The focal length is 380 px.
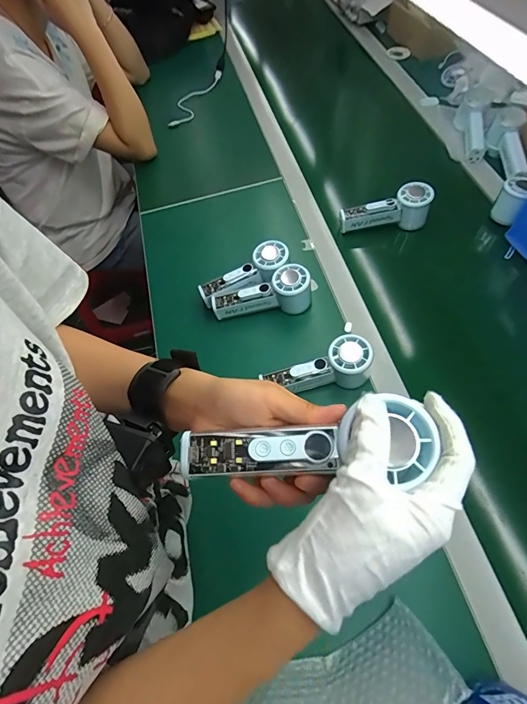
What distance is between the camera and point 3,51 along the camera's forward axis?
663 mm

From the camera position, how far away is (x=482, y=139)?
28.18 inches

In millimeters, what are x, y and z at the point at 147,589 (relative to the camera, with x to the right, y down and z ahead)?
(-76, 156, 245)

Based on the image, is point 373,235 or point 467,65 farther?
point 467,65

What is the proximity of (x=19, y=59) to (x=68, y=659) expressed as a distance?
0.897 meters

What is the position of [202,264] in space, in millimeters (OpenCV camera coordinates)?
(-162, -233, 1008)

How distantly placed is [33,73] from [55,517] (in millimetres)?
828

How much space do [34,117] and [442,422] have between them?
90.2 centimetres

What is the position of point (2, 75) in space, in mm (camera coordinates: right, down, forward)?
(-474, -501, 687)

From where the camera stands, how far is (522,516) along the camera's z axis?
606 millimetres

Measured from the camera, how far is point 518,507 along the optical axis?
60.6cm

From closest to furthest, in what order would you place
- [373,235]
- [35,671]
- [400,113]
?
[35,671], [373,235], [400,113]

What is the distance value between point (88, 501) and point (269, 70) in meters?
2.322

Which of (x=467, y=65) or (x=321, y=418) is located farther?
(x=467, y=65)

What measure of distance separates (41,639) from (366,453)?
0.568 ft

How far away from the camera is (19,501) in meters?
0.178

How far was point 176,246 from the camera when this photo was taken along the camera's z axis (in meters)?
1.019

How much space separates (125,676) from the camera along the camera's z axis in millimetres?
217

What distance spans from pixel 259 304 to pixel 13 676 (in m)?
0.493

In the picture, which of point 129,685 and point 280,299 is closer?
point 129,685

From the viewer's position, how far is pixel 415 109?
2.895ft

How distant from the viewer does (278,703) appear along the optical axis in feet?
1.112

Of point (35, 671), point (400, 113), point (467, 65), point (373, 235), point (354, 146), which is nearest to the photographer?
point (35, 671)
